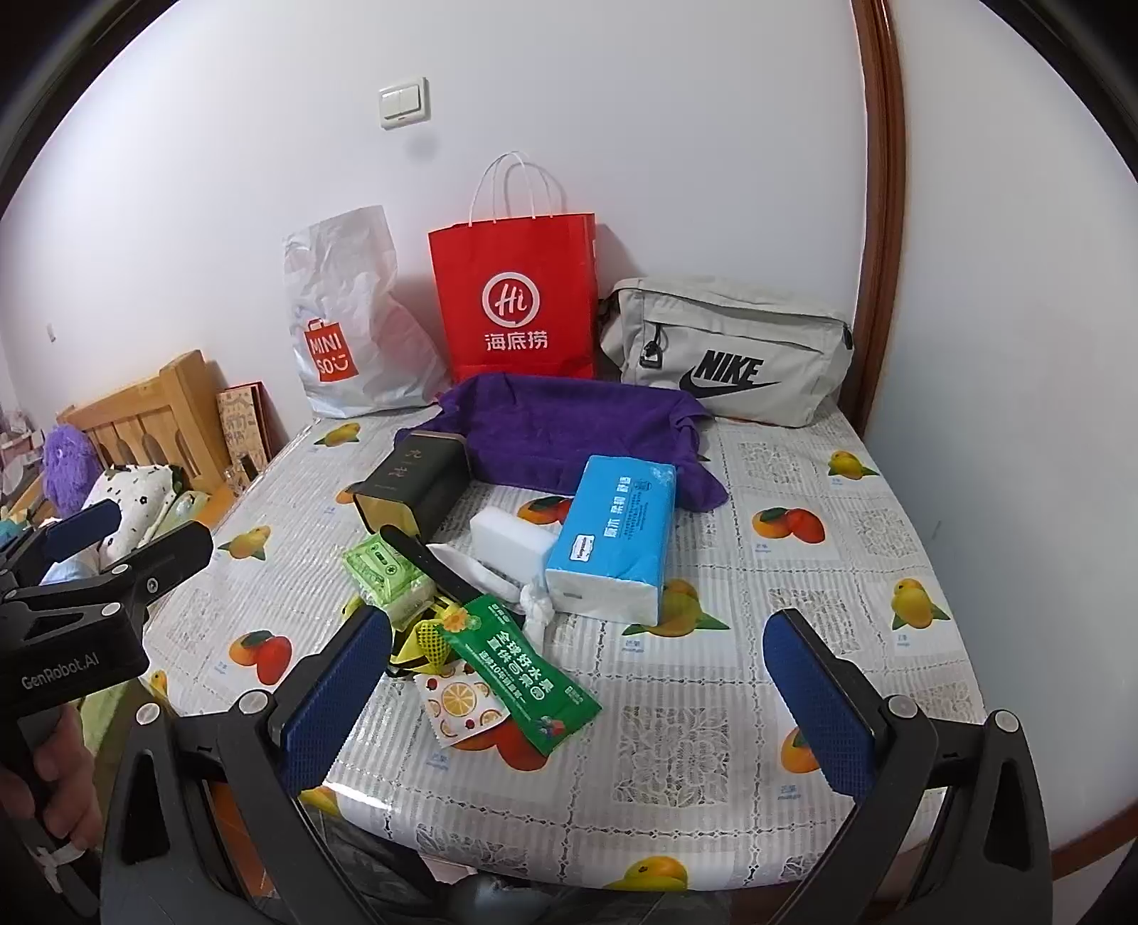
How far is the white sponge block @ column 511, row 544 from me, looking through this camera (inches)?
14.5 inches
Can you tell how far the long green wrapper @ column 547, row 704 is from the camera (inches)?
11.2 inches
Jaw opening for the blue tissue pack @ column 606, row 560 (inches)?
3.4 inches
